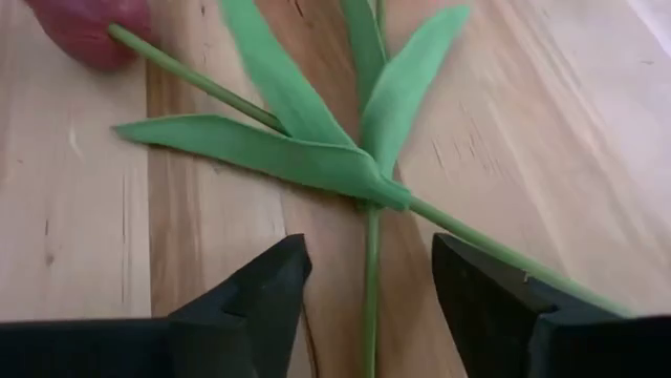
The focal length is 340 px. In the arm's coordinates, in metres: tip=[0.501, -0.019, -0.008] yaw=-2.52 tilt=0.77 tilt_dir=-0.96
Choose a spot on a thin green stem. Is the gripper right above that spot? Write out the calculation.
Thin green stem: pixel (372, 264)
Spot straight below the gripper: (375, 247)
Offset right in the image ≈ -0.001 m
Offset up in the image ≈ -0.005 m
Image right, in the arm's axes = (cos(yaw), sin(yaw)) = (cos(-2.52), sin(-2.52)) = (-0.813, -0.582)
Image up, in the arm's axes = (-sin(yaw), cos(yaw)) = (0.582, -0.813)
Move = offset right · image right + offset up · image up = -0.001 · (-0.813, -0.582) + (-0.005) · (0.582, -0.813) = (-0.002, 0.005) m
Target = tip + move = (0.501, -0.019) + (-0.002, 0.005) = (0.499, -0.014) m
Length of the move = √((-0.002)² + 0.005²) = 0.005 m
Lined up (within 0.02 m)? 0.005 < 0.02, so yes
